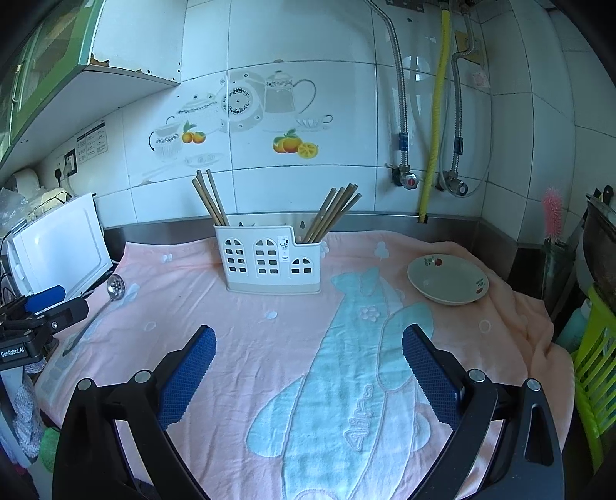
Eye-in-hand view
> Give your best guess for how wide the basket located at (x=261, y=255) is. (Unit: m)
0.188
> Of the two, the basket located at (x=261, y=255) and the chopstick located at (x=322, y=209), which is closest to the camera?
chopstick
